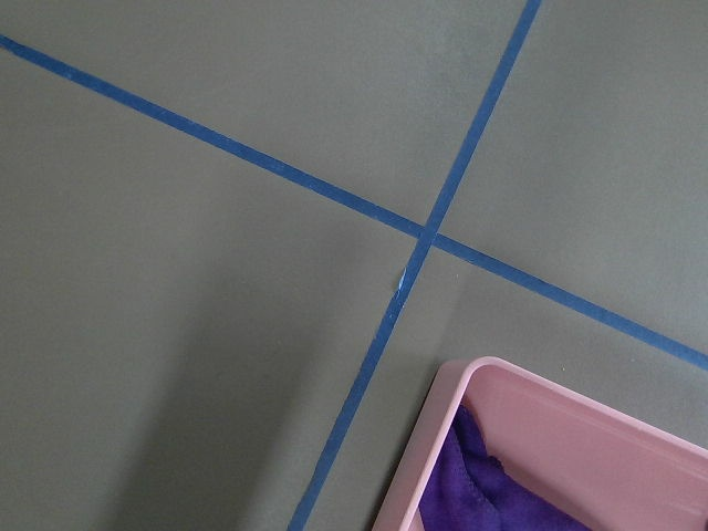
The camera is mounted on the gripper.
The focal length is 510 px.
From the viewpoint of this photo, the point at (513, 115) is 38.1 cm away.
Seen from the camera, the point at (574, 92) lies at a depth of 38.3 cm.
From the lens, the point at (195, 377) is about 35.9 cm away.
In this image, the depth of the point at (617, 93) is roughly 38.4 cm.
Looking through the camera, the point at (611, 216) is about 37.6 cm away.
